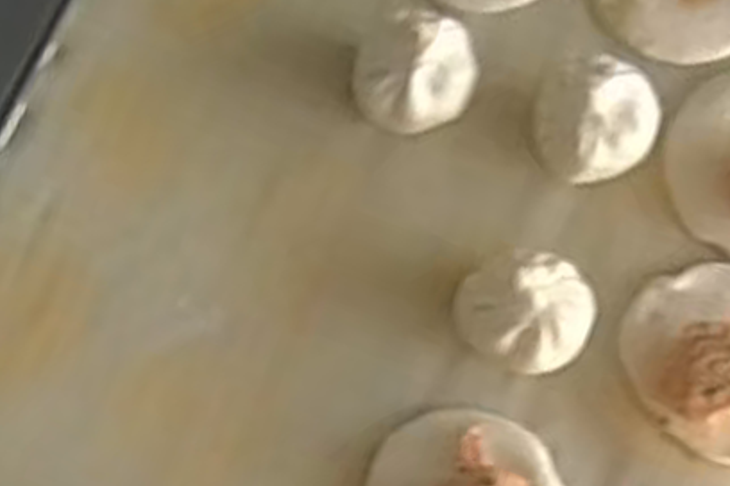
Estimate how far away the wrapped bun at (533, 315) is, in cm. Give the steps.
Endpoints: (452, 315), (597, 315)
Physical span: about 6.3 cm
Span in pixels = 597 - 452 = 145 px
Focal length: about 1370 px
Depth = focal length * physical span / span in pixels = 1370 * 6.3 / 145 = 59.5 cm
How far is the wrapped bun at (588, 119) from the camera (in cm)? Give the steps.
Endpoints: (594, 52), (594, 186)
Physical span: about 5.9 cm
Span in pixels = 186 - 52 = 134 px
Depth = focal length * physical span / span in pixels = 1370 * 5.9 / 134 = 60.3 cm
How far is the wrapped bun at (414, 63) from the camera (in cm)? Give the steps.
Endpoints: (412, 6), (412, 137)
Physical span: about 6.0 cm
Span in pixels = 137 - 6 = 131 px
Depth = focal length * physical span / span in pixels = 1370 * 6.0 / 131 = 62.7 cm
